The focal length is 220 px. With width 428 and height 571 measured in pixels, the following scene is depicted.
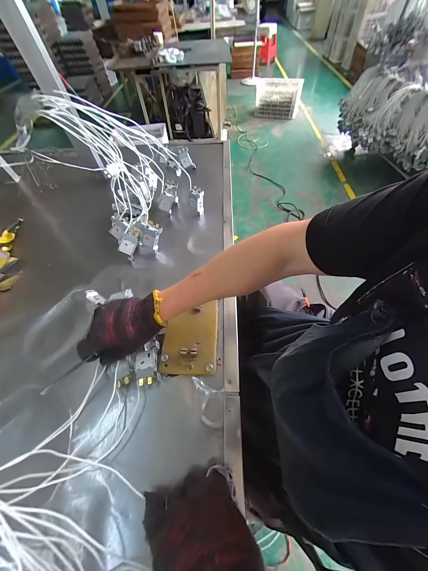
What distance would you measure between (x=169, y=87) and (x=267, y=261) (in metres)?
2.437

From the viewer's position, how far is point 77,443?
321mm

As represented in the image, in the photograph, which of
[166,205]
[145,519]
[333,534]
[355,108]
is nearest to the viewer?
[333,534]

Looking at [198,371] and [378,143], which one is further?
[378,143]

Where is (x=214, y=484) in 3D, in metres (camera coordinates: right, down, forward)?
(0.001, 0.223, 0.242)

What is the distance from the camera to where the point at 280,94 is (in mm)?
2076

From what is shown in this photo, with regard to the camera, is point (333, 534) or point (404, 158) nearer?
point (333, 534)

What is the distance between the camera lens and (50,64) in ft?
1.687

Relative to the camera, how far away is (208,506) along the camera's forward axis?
0.215 metres

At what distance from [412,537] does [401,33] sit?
244.7 centimetres

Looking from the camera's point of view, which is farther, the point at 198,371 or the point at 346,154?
the point at 346,154

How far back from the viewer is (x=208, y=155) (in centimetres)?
77.4

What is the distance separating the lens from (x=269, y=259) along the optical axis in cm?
30.2

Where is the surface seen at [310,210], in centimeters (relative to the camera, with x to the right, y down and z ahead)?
(74.6, -58.3, 167.1)

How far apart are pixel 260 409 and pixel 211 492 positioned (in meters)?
0.206

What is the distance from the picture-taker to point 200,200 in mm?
578

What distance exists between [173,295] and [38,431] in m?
0.293

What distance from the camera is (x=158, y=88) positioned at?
2.123 meters

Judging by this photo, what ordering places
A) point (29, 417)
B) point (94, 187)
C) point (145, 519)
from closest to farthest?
point (145, 519) → point (29, 417) → point (94, 187)

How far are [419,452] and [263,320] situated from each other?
1.181 feet

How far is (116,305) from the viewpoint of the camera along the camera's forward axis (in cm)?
36.3

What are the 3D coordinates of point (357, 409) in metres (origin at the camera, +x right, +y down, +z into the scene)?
(0.148, 0.128, 0.223)

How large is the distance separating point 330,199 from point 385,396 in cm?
190.6
